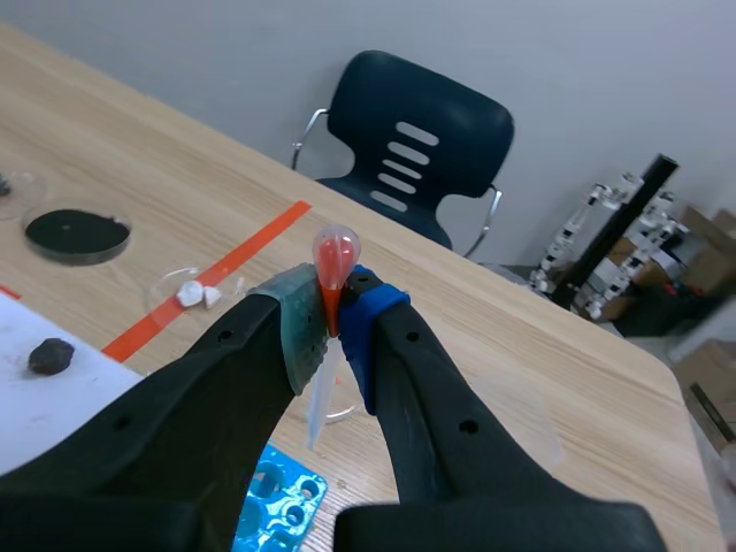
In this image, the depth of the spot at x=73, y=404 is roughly 0.31 m.
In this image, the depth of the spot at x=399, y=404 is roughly 0.08 m.
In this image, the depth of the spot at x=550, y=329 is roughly 0.56 m.
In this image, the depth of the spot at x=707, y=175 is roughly 1.83 m.
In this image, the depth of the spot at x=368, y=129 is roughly 1.11 m.
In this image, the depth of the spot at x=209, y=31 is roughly 1.25 m.
